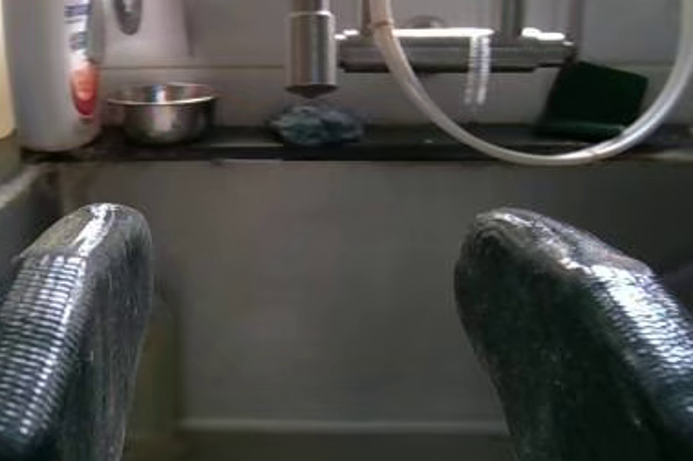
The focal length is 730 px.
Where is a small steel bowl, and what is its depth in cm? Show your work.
Location: (163, 112)
Edges: (123, 113), (213, 113)
Apparent span = 213 − 123 = 90 px
True span ≈ 6.6 cm
Distance = focal length × true span ÷ apparent span = 730 × 6.6 ÷ 90 = 53.5 cm
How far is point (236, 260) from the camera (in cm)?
55.1
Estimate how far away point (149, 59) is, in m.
0.572
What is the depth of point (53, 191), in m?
0.524
